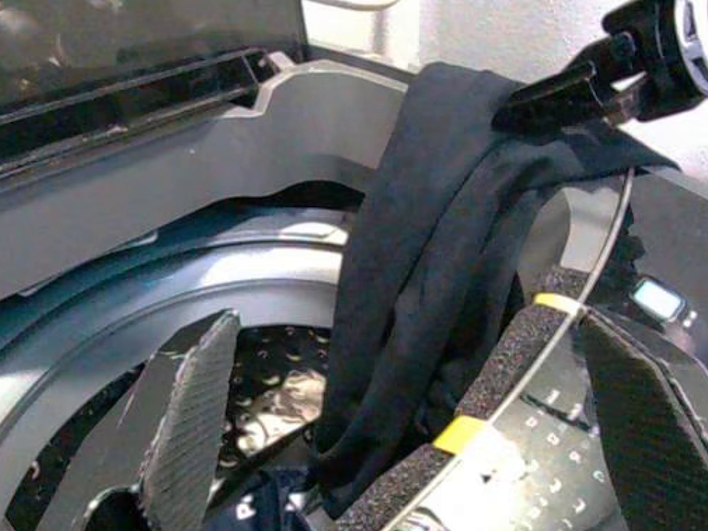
Is pixel (x=168, y=161) nearer to the camera than pixel (x=565, y=198), or the other way round?
Of pixel (x=565, y=198) and pixel (x=168, y=161), the lower depth value goes to pixel (x=565, y=198).
Given pixel (x=382, y=72) and pixel (x=63, y=213), return the one farther from the camera.
In this photo, of pixel (x=382, y=72) and pixel (x=63, y=213), the more distant one is pixel (x=382, y=72).
Which of these is closer to the viewer: pixel (x=227, y=503) or pixel (x=39, y=125)?
Of pixel (x=227, y=503) and pixel (x=39, y=125), the one in front from the camera's view is pixel (x=39, y=125).
Compute the norm of the vector from pixel (x=227, y=503) to pixel (x=168, y=161). (Unit: cm)
The Euclidean distance from pixel (x=227, y=503) to pixel (x=168, y=161) measures 35.3 cm.
Please verify whether the lens is less than 80 cm from pixel (x=46, y=257). Reply YES or NO.
YES
What's the spatial distance between pixel (x=565, y=198) and pixel (x=382, y=72)? (Unit: cm)
Taking depth into account, pixel (x=565, y=198) and pixel (x=382, y=72) are 17.9 cm apart.
Estimate the distance that separates pixel (x=39, y=125) and pixel (x=63, y=213). (Unit: cm)
The distance of pixel (x=39, y=125) from pixel (x=63, y=213) is about 5.5 cm.
